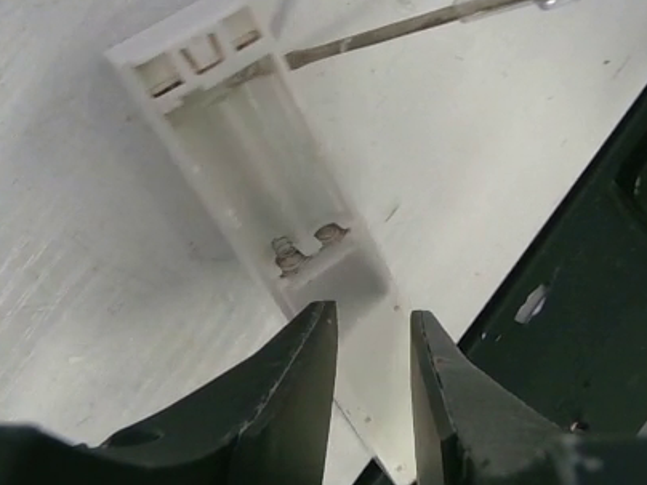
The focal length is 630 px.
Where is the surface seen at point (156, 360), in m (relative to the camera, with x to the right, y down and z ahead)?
(-0.043, 0.031, 0.168)

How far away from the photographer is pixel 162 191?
153 millimetres

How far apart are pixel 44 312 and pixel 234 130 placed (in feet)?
0.20

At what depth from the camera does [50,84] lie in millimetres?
136

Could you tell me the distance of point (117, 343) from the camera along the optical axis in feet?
0.53

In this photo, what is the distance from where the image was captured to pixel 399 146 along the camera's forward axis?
0.581ft

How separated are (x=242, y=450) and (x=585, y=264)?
0.20 meters

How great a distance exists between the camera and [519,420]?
79 mm

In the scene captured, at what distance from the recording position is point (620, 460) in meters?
0.03

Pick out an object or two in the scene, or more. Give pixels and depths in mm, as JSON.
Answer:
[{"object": "white remote", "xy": [244, 164], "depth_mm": 148}, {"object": "black rail", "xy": [604, 274], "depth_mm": 238}]

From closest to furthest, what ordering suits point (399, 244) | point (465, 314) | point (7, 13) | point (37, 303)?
point (7, 13) < point (37, 303) < point (399, 244) < point (465, 314)

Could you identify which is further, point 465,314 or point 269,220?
point 465,314

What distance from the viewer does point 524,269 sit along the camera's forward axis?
0.22m

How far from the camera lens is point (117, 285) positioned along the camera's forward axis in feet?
0.51

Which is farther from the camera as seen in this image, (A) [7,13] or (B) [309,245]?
(B) [309,245]

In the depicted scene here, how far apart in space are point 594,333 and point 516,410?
0.18 metres

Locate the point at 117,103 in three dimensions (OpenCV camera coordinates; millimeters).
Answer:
(-44, -30, 143)

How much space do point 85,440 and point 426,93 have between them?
0.424 ft
